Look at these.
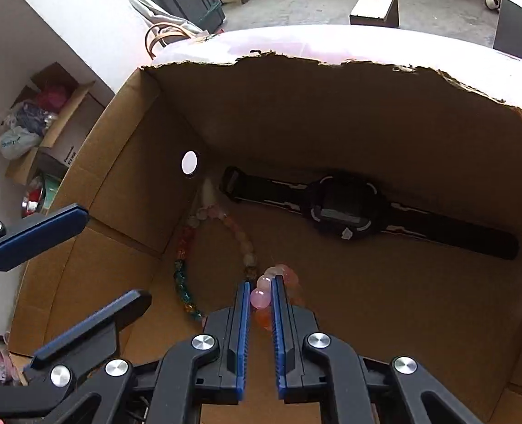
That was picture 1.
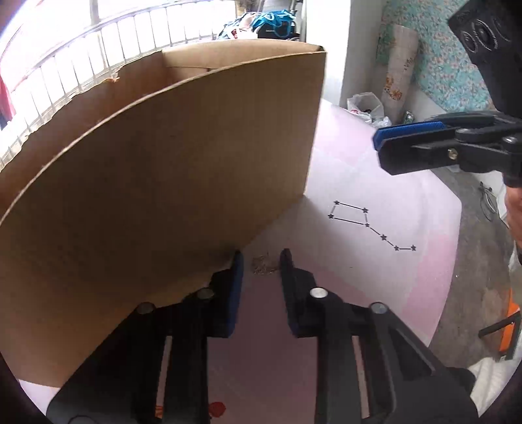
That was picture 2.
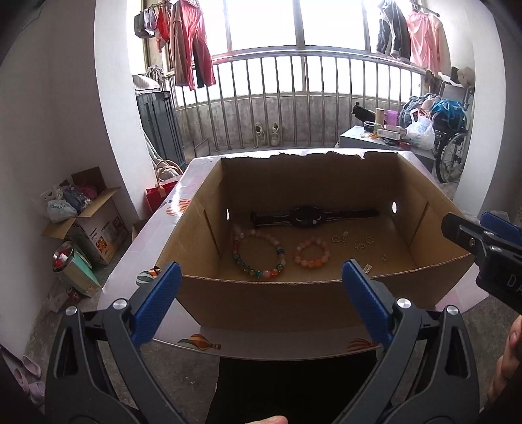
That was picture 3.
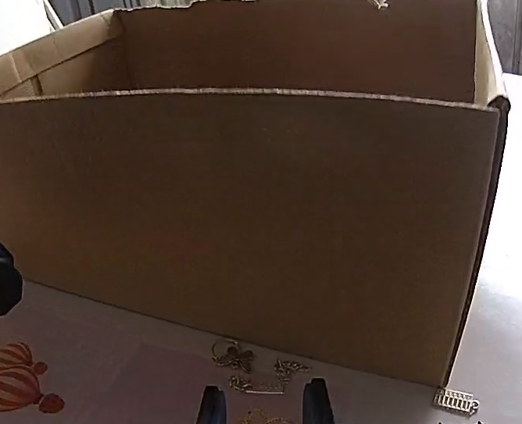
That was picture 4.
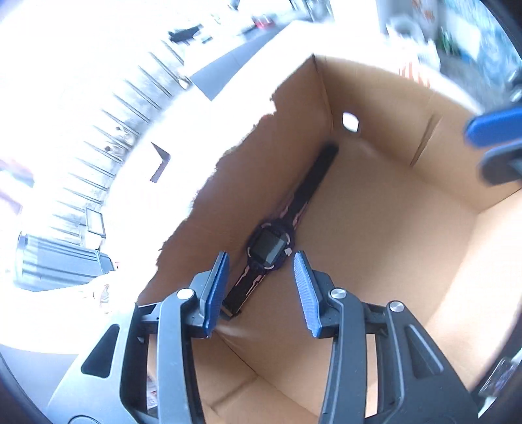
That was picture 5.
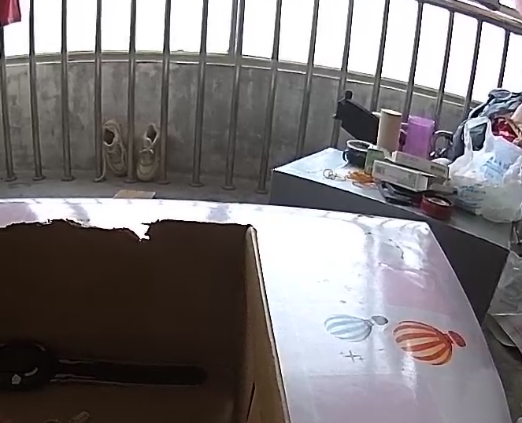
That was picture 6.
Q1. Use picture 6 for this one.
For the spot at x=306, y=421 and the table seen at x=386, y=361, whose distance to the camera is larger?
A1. The table seen at x=386, y=361

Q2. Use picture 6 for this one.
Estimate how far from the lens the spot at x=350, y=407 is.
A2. 0.317 m

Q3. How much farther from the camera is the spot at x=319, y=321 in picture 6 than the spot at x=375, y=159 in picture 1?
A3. 0.262 m

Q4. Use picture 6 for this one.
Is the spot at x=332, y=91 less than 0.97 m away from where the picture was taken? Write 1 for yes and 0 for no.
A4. 0

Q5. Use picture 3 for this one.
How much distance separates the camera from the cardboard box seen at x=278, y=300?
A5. 0.129 m

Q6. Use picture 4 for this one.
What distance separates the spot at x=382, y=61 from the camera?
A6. 0.303 m

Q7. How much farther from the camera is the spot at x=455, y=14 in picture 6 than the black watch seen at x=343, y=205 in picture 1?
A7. 1.704 m

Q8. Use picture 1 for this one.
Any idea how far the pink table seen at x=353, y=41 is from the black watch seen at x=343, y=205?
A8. 0.209 m

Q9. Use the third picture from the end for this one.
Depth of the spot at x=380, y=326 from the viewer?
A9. 0.141 m

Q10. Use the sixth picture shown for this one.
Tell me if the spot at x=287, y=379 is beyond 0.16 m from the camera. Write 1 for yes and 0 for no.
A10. 1

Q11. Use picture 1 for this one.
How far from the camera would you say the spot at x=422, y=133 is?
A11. 0.114 m

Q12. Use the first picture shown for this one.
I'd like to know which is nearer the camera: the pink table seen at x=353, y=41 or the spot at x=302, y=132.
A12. The spot at x=302, y=132

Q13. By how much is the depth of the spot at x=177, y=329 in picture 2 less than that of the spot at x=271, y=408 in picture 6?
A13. 0.115 m

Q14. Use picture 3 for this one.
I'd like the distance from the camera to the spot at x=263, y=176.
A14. 0.307 m

